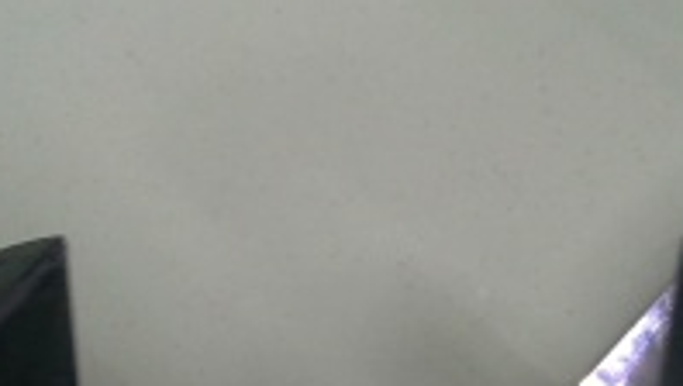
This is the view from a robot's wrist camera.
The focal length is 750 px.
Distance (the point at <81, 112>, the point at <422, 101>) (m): 0.08
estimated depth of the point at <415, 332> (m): 0.16
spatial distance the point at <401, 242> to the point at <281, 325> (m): 0.03
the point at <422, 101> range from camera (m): 0.17
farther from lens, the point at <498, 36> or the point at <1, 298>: point at <498, 36>
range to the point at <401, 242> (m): 0.16
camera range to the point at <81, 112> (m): 0.17
